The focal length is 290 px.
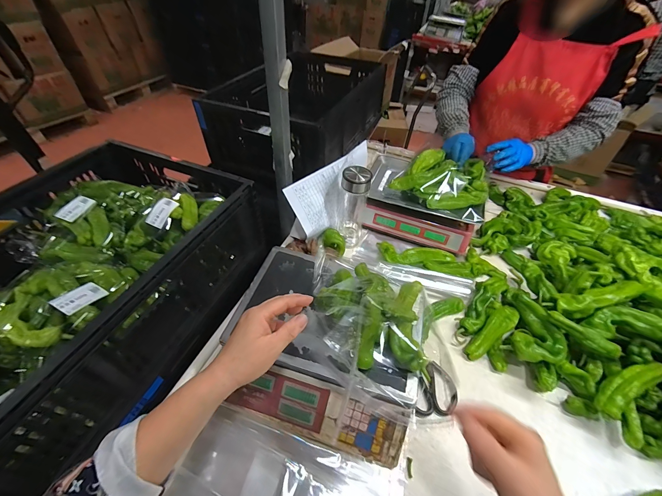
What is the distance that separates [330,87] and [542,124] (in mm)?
844

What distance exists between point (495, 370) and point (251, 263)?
59.5 centimetres

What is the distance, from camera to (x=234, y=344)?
31.8 centimetres

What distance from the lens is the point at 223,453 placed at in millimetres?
472

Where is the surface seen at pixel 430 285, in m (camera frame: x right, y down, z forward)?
(0.226, 0.086, 0.659)

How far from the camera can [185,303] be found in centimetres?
56.4

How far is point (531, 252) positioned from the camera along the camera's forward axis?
83.5 centimetres

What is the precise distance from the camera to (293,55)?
121.2 centimetres

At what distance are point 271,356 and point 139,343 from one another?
12.11 inches

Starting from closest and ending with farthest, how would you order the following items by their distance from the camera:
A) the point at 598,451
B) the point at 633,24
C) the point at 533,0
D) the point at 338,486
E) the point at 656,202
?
the point at 338,486 < the point at 598,451 < the point at 633,24 < the point at 533,0 < the point at 656,202

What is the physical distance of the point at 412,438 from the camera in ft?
1.66

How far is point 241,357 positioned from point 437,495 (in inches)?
15.87

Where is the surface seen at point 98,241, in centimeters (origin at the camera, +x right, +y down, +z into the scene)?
(-46.5, -1.3, 57.8)

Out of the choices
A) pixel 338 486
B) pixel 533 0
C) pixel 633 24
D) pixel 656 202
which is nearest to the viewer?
pixel 338 486

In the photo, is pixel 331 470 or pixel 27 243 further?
pixel 27 243

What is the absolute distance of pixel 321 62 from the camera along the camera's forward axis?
4.039 feet

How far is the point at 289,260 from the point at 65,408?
0.41 meters

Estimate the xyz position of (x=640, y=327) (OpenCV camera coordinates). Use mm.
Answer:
(593, 153, 555)

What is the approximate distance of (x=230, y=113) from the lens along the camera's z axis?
34.07 inches

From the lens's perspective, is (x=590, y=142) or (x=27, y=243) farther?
(x=590, y=142)

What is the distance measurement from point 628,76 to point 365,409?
1.05 m

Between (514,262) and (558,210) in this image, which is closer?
(514,262)

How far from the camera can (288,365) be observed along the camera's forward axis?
0.48 meters
